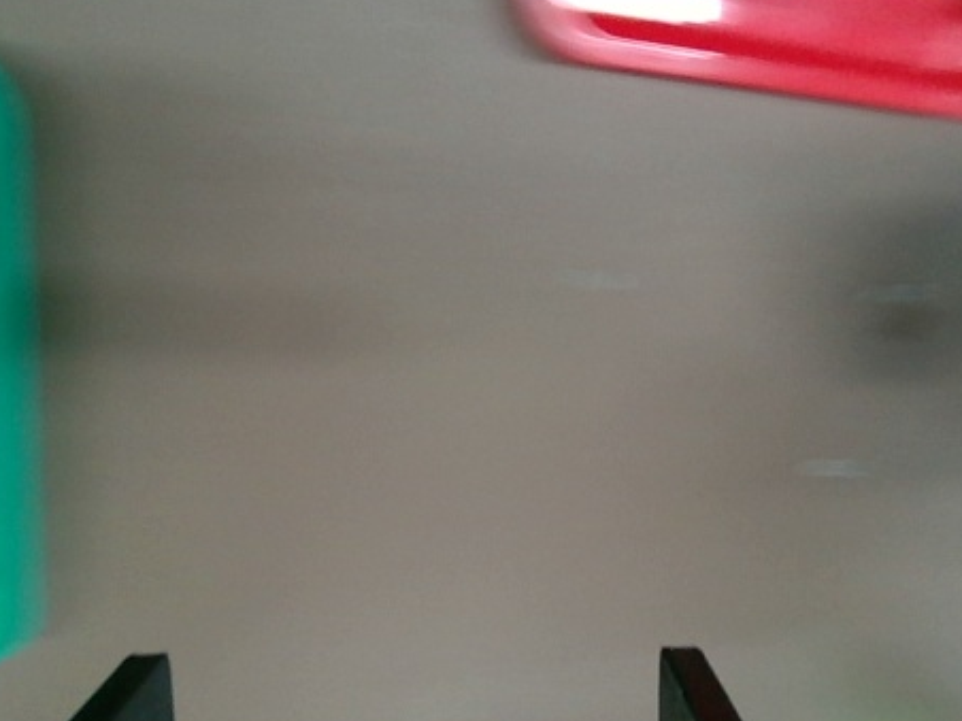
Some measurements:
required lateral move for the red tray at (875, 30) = right
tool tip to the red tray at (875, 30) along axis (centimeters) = 31.3
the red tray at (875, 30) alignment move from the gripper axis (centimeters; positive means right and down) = (23.5, -21.6)
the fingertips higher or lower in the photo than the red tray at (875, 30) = lower
